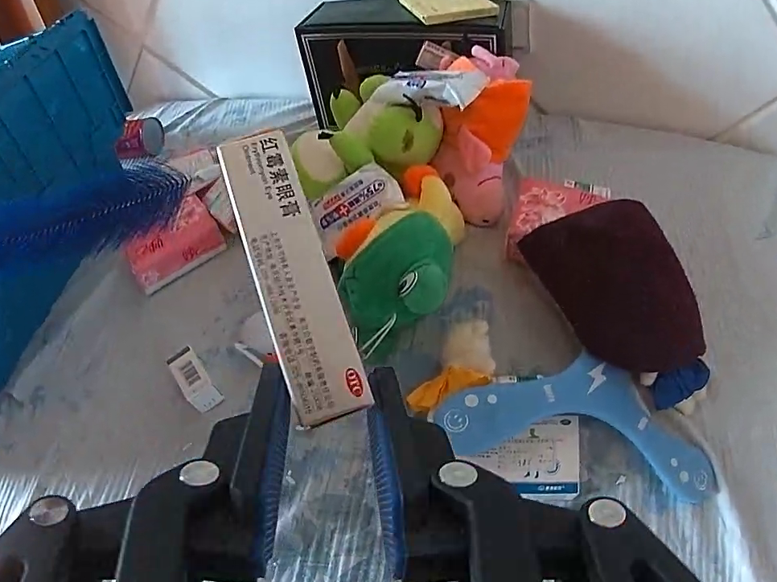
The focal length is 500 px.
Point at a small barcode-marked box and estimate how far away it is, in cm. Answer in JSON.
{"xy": [196, 375], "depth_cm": 46.8}
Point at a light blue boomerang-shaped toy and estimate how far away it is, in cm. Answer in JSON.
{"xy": [566, 410], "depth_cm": 35.1}
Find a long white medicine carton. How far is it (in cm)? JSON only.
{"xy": [289, 273], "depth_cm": 11.4}
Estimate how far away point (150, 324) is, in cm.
56.4
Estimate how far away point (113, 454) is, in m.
0.451
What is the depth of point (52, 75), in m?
0.515
